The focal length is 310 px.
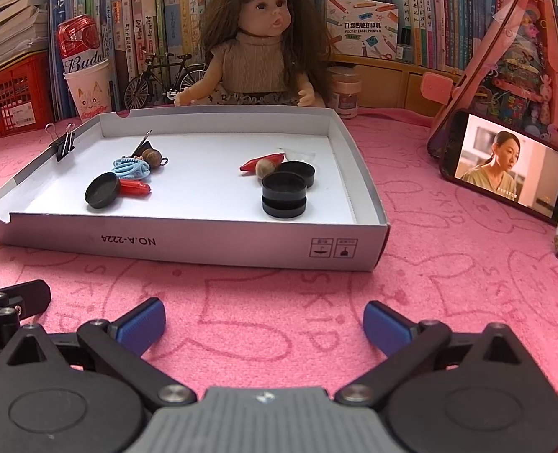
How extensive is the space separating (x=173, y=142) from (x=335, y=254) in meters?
0.245

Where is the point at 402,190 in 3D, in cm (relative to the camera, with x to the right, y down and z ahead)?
(11.5, -3.4, 27.2)

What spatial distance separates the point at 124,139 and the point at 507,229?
1.426ft

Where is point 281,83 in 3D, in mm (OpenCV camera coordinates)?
(4, -186, 378)

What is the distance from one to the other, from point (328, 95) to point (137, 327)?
395 mm

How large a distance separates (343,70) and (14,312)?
0.462m

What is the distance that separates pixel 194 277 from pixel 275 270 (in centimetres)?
4.8

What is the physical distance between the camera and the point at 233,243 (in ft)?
0.567

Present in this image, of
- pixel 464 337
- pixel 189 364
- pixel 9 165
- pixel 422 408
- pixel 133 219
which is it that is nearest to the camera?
pixel 422 408

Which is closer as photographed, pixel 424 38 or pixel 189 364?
pixel 189 364

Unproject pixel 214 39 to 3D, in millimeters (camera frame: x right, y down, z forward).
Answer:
(-83, -248, 353)

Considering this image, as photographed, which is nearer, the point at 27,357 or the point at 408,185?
the point at 27,357

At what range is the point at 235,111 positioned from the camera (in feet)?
1.135

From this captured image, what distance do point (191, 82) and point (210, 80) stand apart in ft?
0.300

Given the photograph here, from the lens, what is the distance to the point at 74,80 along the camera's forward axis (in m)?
0.362

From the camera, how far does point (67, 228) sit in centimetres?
16.7

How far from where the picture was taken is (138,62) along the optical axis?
45.1cm

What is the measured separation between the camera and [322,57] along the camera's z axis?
0.376 m

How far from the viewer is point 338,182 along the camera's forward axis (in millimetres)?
272

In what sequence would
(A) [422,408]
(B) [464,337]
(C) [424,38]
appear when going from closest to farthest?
1. (A) [422,408]
2. (B) [464,337]
3. (C) [424,38]

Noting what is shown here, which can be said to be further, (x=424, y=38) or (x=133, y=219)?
(x=424, y=38)

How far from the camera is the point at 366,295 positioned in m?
0.172

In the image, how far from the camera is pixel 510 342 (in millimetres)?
67
